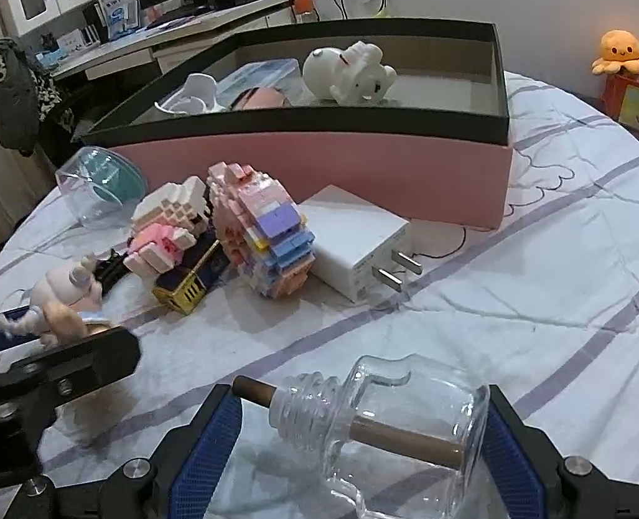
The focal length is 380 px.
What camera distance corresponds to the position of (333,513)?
0.099 m

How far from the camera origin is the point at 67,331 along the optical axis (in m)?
0.119

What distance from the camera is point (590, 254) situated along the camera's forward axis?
0.150 meters

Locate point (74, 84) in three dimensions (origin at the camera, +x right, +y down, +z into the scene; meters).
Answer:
(-1.225, -0.884, 1.475)

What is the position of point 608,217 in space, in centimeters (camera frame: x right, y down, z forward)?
(15.5, -2.7, 16.4)

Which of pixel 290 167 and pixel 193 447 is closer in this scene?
pixel 193 447

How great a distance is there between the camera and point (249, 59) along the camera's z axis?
38.8 cm

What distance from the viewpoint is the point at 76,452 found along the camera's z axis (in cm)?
12.5

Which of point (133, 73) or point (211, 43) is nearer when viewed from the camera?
point (211, 43)

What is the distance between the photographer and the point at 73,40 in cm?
173.2

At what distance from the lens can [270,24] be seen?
115.2cm

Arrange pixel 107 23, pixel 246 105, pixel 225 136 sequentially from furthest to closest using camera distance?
pixel 107 23, pixel 246 105, pixel 225 136

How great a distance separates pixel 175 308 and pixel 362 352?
0.091m

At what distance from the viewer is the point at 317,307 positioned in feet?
0.526

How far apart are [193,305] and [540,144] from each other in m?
0.234

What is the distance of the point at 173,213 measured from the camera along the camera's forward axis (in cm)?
17.5

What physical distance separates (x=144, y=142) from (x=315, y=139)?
11.7cm

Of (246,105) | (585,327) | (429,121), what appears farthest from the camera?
(246,105)

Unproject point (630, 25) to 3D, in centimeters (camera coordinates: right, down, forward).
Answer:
(93.2, -77.3, 72.8)

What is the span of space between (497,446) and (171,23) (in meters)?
1.499

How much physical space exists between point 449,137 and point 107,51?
1.691 m

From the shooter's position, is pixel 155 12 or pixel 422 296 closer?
pixel 422 296

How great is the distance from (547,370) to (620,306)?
0.052 meters
